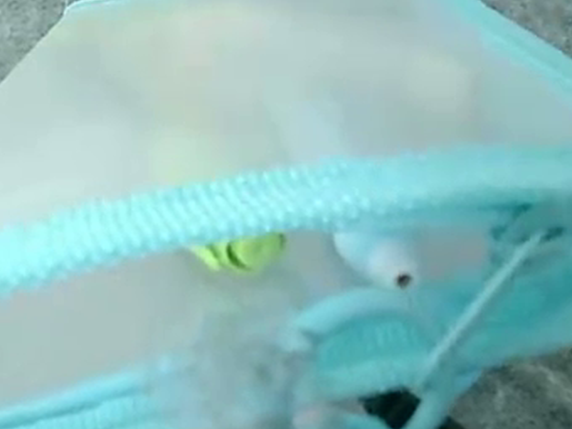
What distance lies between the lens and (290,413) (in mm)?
100

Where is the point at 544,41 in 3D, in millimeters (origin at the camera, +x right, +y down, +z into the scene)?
(76, -51, 223)

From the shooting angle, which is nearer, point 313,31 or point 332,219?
point 332,219

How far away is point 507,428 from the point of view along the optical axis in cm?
19.6

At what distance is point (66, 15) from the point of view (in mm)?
267

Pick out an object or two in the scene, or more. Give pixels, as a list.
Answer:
- turquoise mesh pouch (275,86)

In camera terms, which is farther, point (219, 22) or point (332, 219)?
point (219, 22)

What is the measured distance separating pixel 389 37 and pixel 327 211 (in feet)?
0.407

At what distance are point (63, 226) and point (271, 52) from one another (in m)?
0.131

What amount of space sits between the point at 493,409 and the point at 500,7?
123mm

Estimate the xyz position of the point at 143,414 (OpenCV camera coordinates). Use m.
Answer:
(-0.019, 0.027, 0.103)

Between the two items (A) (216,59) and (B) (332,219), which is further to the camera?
(A) (216,59)

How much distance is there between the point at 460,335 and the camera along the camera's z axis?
0.376 ft

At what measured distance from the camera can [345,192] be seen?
0.317 ft

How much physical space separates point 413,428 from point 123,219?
0.049m

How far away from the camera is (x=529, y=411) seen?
0.642 ft

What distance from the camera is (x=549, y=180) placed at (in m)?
0.107

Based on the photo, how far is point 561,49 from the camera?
0.743 ft
